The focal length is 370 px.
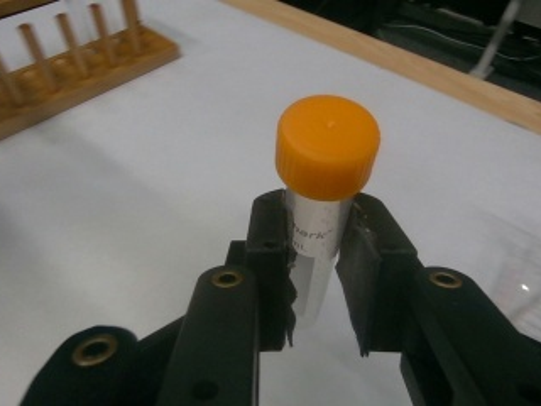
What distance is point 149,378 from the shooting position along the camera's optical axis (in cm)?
6.3

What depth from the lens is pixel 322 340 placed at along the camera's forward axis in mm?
214

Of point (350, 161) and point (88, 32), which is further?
point (88, 32)

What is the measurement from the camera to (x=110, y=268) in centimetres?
23.9

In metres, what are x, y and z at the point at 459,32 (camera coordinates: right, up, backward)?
(0.928, 0.837, -1.775)

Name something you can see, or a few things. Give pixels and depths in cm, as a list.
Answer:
- orange-capped tube [322, 210]: 7.8 cm

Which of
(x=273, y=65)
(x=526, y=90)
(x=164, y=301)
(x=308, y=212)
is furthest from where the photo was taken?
(x=526, y=90)

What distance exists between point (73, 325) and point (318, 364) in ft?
0.469

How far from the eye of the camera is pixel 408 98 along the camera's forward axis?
37.3 centimetres

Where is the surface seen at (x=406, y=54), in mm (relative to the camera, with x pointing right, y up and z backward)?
(176, 191, -468)

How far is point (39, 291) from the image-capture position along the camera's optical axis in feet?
0.745

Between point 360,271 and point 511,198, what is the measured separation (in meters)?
0.274

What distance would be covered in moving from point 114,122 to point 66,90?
0.054 metres

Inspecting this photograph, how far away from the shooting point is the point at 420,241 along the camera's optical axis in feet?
0.857

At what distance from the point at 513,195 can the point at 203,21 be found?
0.399 m

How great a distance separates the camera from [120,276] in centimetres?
23.6

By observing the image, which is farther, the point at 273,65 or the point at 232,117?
the point at 273,65

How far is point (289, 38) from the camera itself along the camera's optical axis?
444mm
